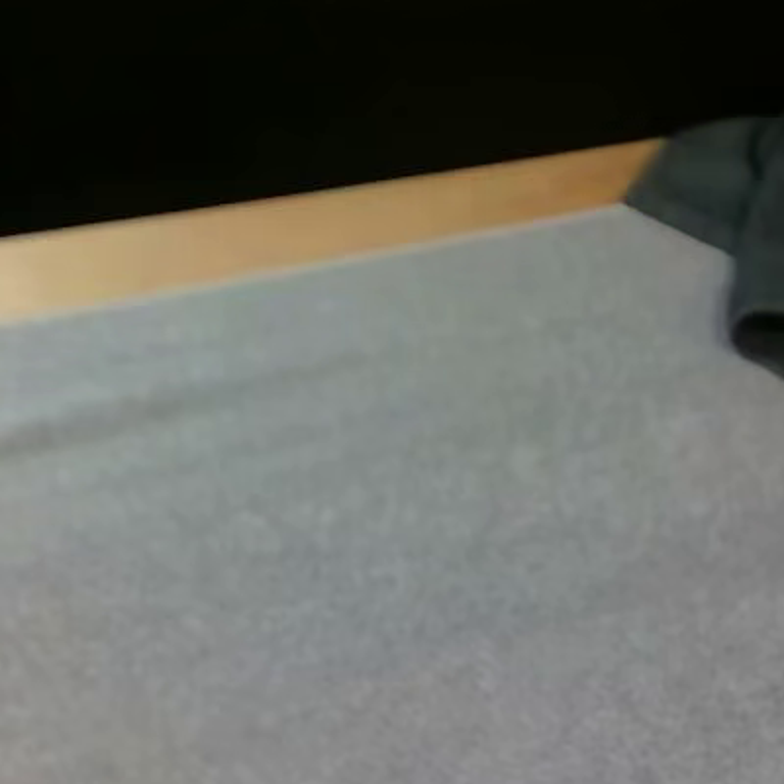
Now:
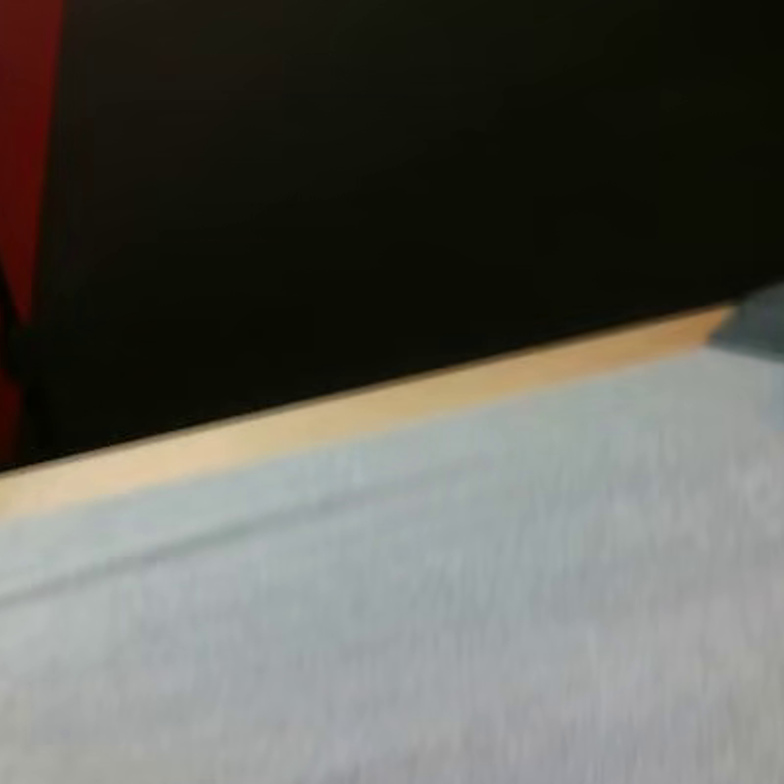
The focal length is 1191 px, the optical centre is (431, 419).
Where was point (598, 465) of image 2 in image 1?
[499, 384]
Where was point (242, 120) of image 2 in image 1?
out of view
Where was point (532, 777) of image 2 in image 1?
out of view
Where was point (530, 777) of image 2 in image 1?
out of view
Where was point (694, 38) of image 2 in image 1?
out of view
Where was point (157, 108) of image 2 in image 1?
out of view
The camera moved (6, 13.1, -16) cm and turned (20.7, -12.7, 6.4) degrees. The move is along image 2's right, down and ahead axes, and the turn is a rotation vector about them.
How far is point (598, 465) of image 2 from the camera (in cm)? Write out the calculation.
Same point in image 1: (499, 384)
Lens distortion: small
Without the rotation = (499, 384) rotated by (-20.7, 12.7, -6.4) degrees = (807, 814)
Disparity in y = 814 − 465 = 349 px
Pixels from centre = 814 − 419 = 395 px
Depth = (focal length × move down − pixels from centre × move ahead) ÷ disparity = (1191 × 13.1 − 395 × (-16)) ÷ 349 = (15602.1 − (-6320)) ÷ 349 = 21922.1 ÷ 349 = 62.8 cm
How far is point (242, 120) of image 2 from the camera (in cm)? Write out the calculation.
Same point in image 1: out of view, so can't triangulate
Estimated depth ≈ 91.1 cm
